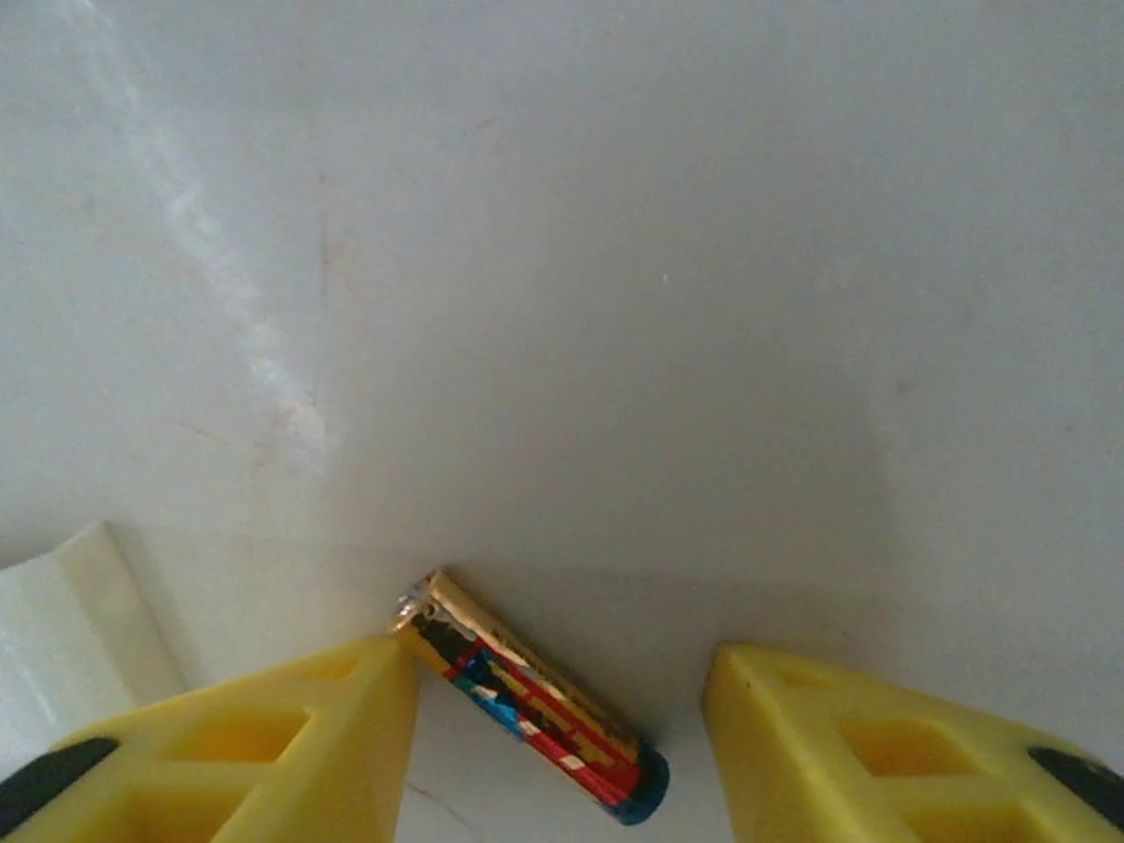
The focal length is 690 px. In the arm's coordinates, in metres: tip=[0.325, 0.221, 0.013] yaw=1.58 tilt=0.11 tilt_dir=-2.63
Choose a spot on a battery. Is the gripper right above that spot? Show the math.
Battery: pixel (443, 624)
Spot straight below the gripper: (568, 668)
Offset right in the picture ≈ -0.015 m
Offset up in the picture ≈ 0.013 m
Picture right, in the arm's axes = (cos(yaw), sin(yaw)) = (cos(1.58), sin(1.58)) = (-0.009, 1.000)
Picture up, in the arm's axes = (-sin(yaw), cos(yaw)) = (-1.000, -0.009)
Move = offset right × picture right + offset up × picture up = -0.015 × (-0.009, 1.000) + 0.013 × (-1.000, -0.009) = (-0.013, -0.015) m
New position = tip + move = (0.325, 0.221) + (-0.013, -0.015) = (0.312, 0.206) m
Distance to move = √((-0.013)² + (-0.015)²) = 0.01985 m
Lined up (within 0.02 m)? 0.01985 < 0.02, so yes
